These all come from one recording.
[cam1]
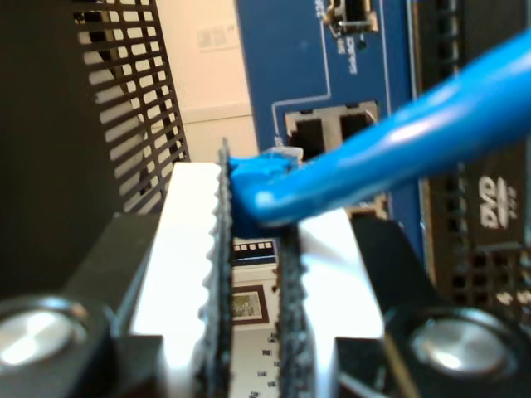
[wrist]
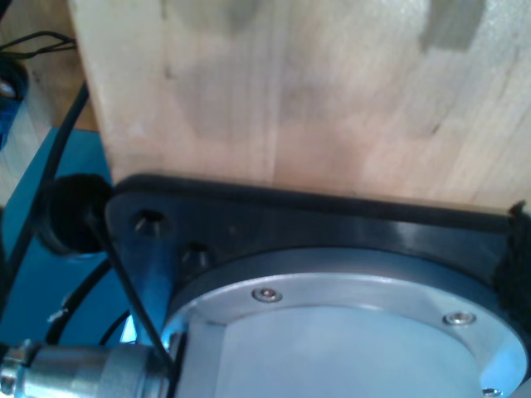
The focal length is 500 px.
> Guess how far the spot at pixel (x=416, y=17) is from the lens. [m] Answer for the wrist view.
0.095
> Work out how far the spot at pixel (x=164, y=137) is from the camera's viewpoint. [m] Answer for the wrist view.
0.121
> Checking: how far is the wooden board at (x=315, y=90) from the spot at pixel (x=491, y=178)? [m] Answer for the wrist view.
0.049
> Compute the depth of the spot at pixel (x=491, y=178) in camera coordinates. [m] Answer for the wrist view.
0.122
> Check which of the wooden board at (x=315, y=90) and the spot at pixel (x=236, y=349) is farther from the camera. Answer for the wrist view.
spot at pixel (x=236, y=349)
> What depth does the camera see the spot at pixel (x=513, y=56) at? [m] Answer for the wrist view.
0.098
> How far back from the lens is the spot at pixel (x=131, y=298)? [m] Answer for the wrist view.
0.141
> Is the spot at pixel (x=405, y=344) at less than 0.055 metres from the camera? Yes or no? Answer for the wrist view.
No.
